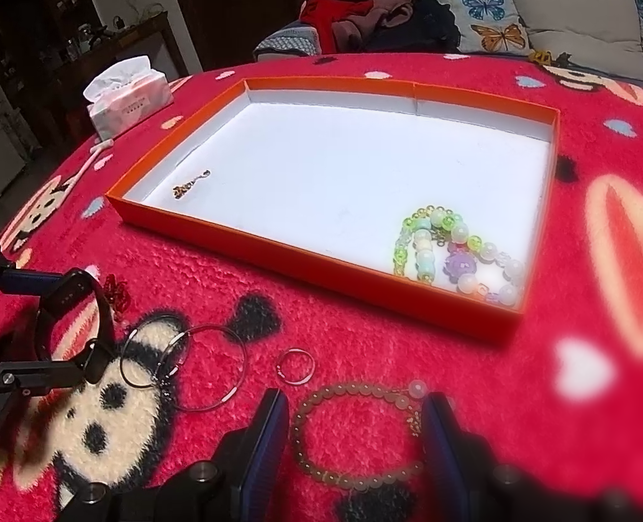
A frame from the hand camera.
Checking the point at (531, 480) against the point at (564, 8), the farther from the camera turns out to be the point at (564, 8).
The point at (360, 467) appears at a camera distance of 0.132 meters.
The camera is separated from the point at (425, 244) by 0.192 meters.
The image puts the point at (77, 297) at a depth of 0.237 meters.
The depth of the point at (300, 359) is 0.173 meters.
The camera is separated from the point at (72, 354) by 0.208 meters.
